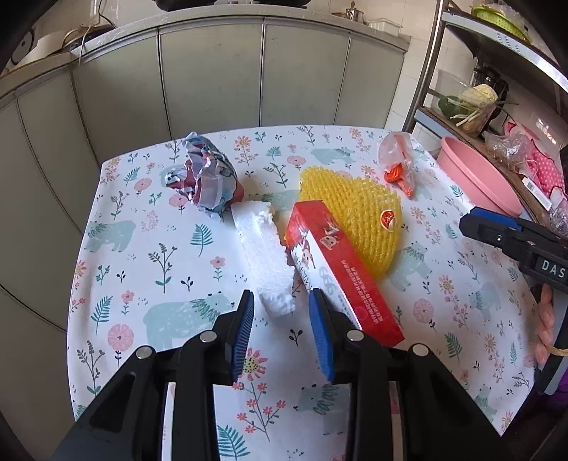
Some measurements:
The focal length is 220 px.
Q: Less than 40 inches between the lens and pixel (149, 129)?
A: yep
Q: Less than 16 inches between the lens and pixel (173, 143)?
A: yep
Q: Less than 50 inches between the lens and pixel (199, 84)?
A: yep
Q: Less than 8.9 inches between the lens and pixel (305, 226)?
A: yep
Q: Less than 3 inches between the lens and pixel (453, 292)?
A: nope
Q: Less than 10 inches between the lens and pixel (290, 268)?
A: yep
Q: What's the distance from my viewpoint to pixel (107, 339)? Answer in a sentence.
A: Pixel (107, 339) sits 4.2 inches from the camera.
Q: In three-dimensional space, how far apart are pixel (453, 292) and pixel (305, 226)? Answer in a sentence.
A: Going straight from pixel (453, 292) to pixel (305, 226) covers 6.3 inches.
